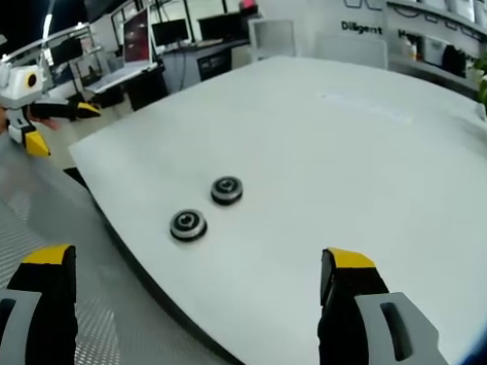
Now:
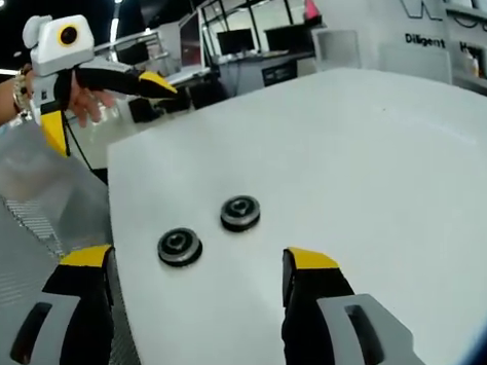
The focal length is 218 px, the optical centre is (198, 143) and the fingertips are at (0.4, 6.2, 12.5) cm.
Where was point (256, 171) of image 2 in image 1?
[227, 156]
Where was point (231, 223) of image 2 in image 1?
[222, 198]
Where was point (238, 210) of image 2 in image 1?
[226, 188]
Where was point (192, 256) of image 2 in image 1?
[201, 231]
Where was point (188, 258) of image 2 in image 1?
[198, 233]
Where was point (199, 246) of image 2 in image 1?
[204, 222]
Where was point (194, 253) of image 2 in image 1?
[202, 228]
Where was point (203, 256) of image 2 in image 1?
[209, 229]
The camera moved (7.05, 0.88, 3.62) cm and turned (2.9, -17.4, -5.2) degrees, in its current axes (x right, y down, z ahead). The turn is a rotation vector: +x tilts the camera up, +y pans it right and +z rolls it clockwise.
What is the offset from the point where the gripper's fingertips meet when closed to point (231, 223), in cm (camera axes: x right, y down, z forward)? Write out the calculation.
Match in image 1: (222, 198)
Lens distortion: small
Without the rotation = (222, 198) rotated by (-2.9, 17.4, 5.2) degrees = (288, 220)
Parallax in x = 288 - 231 = 57 px
Pixels from centre = 288 - 198 = 90 px
Depth = (focal length * move right - pixels from centre * move ahead) / parallax = (218 * 7.05 - 90 * 3.62) / 57 = (1536.9 - 325.8) / 57 = 1211.1 / 57 = 21.2 cm
Right of the camera ~ 3.4 cm
Down from the camera ~ 8.2 cm
Offset = (right, down, depth) - fingertips = (3.4, 8.2, 21.2) - (0.4, 6.2, 12.5) = (3.0, 2.0, 8.7) cm
If I closed now, would that point be between the fingertips? no
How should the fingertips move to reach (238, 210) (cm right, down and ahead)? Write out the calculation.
Match in image 1: (226, 188)
Lens distortion: small
Without the rotation = (226, 188) rotated by (-2.9, 17.4, 5.2) degrees = (294, 210)
Parallax in x = 294 - 238 = 56 px
Pixels from centre = 294 - 198 = 96 px
Depth = (focal length * move right - pixels from centre * move ahead) / parallax = (218 * 7.05 - 96 * 3.62) / 56 = (1536.9 - 347.52) / 56 = 1189.38 / 56 = 21.2 cm
Right of the camera ~ 4.1 cm
Down from the camera ~ 6.8 cm
Offset = (right, down, depth) - fingertips = (4.1, 6.8, 21.2) - (0.4, 6.2, 12.5) = (3.7, 0.6, 8.7) cm
If I closed now, would that point be between the fingertips? no
